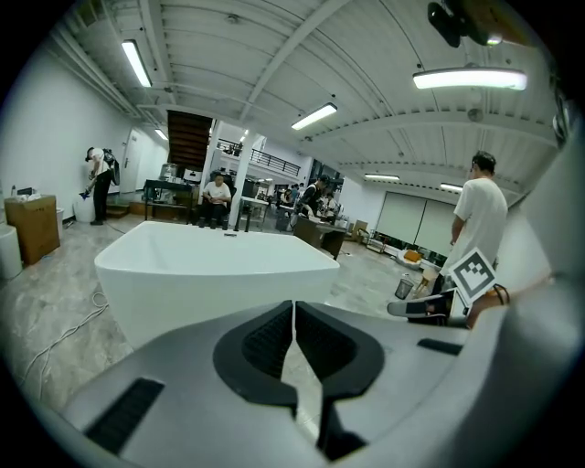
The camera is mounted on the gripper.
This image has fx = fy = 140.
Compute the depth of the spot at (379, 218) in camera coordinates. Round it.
Estimated at 5.4m.
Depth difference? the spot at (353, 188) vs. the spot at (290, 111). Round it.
3.2m farther.
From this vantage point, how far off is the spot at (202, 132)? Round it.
Its depth is about 3.1m.
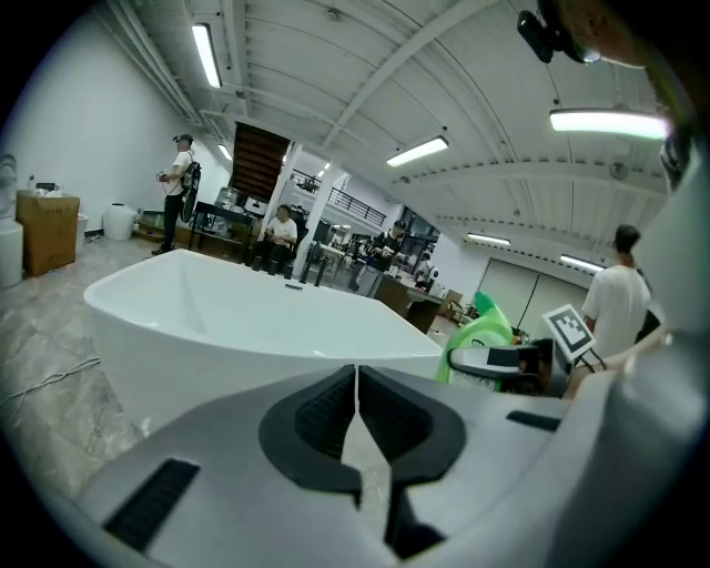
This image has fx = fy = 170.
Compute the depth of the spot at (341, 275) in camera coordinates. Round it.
Estimated at 4.5m.
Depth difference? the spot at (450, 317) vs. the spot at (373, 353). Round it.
4.6m farther.
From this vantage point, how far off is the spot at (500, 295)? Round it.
Its depth is about 4.4m.
